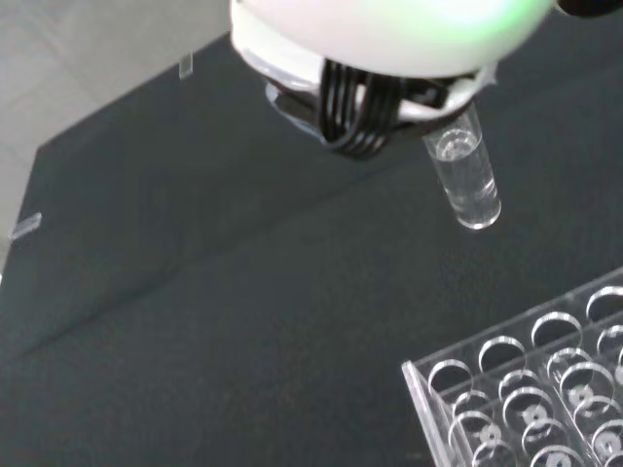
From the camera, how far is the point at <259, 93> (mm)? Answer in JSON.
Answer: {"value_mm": 593}
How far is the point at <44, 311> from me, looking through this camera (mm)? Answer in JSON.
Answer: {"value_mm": 553}
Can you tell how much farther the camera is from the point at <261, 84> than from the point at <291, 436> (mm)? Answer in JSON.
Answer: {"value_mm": 241}
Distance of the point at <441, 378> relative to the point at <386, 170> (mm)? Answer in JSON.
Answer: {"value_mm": 177}
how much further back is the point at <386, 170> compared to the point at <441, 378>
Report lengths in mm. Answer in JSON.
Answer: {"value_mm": 122}
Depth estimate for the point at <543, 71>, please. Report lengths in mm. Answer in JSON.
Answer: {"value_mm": 432}
